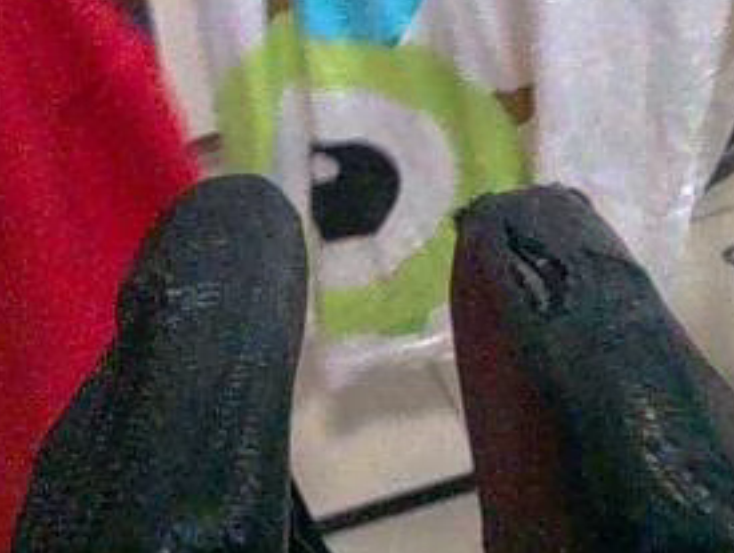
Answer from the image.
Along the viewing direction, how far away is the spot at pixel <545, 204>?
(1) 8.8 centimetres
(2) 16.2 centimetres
(1)

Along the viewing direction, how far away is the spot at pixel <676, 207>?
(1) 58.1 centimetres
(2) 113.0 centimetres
(1)

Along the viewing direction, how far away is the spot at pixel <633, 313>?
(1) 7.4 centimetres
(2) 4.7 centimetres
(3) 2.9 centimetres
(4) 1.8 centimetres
(1)

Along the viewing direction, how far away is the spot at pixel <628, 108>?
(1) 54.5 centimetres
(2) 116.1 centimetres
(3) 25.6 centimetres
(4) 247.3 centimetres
(1)

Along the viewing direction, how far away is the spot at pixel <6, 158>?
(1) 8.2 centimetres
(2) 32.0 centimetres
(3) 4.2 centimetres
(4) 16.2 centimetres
(2)

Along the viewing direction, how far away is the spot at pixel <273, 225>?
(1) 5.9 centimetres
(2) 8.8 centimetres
(2)

